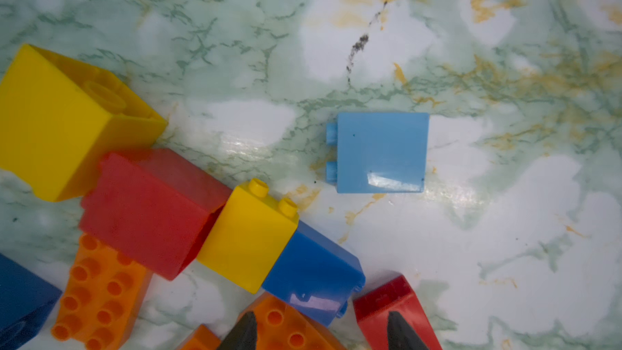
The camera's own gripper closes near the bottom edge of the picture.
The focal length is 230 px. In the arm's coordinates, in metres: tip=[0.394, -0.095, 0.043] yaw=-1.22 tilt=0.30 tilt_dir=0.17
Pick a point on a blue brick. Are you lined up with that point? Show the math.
Blue brick: at (314, 278)
Where the gripper would land: (314, 299)
Offset right in the picture ≈ 0.000 m
Offset up in the picture ≈ 0.011 m
Picture right, in the arm's axes = (cos(yaw), sin(yaw)) = (cos(-1.22), sin(-1.22)) = (0.344, -0.939)
Picture up, in the arm's axes = (-sin(yaw), cos(yaw)) = (0.939, 0.344)
Move = offset right · picture right + offset up · picture up = 0.000 · (0.344, -0.939) + 0.011 · (0.939, 0.344) = (0.010, 0.004) m
New position = tip + move = (0.394, -0.095) + (0.010, 0.004) = (0.404, -0.091) m
Length of the move = √(0.010² + 0.004²) = 0.011 m
Lined up (within 0.02 m)? 0.011 < 0.02, so yes
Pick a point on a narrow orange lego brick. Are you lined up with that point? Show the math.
Narrow orange lego brick: at (297, 347)
Where the gripper would land: (314, 299)
Offset right in the picture ≈ -0.009 m
Offset up in the picture ≈ -0.025 m
Picture right, in the arm's axes = (cos(yaw), sin(yaw)) = (cos(-1.22), sin(-1.22)) = (0.344, -0.939)
Picture up, in the arm's axes = (-sin(yaw), cos(yaw)) = (0.939, 0.344)
Move = offset right · picture right + offset up · picture up = -0.009 · (0.344, -0.939) + (-0.025) · (0.939, 0.344) = (-0.027, 0.000) m
New position = tip + move = (0.394, -0.095) + (-0.027, 0.000) = (0.367, -0.095) m
Length of the move = √((-0.027)² + 0.000²) = 0.027 m
Lined up (within 0.02 m)? 0.027 ≥ 0.02, so no
